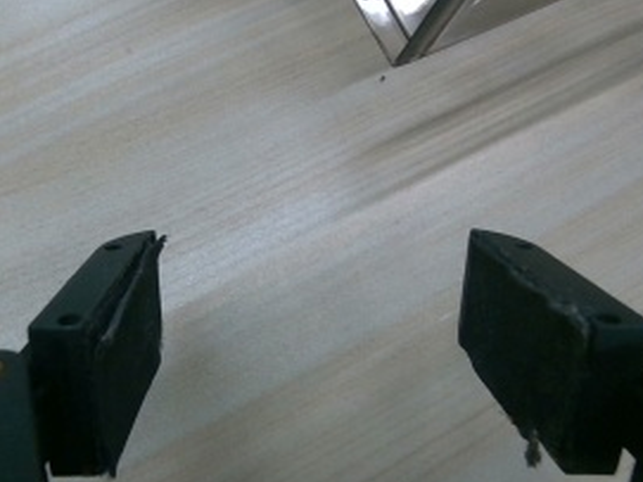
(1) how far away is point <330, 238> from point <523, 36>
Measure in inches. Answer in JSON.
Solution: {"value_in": 3.5}
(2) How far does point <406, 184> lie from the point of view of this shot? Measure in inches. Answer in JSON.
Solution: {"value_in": 5.4}
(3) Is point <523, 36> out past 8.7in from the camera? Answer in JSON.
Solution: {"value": false}
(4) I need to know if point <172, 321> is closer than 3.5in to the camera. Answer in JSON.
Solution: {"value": false}
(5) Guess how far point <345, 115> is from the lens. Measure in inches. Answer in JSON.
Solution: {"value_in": 5.6}
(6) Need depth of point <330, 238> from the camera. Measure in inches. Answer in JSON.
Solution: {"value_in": 5.1}
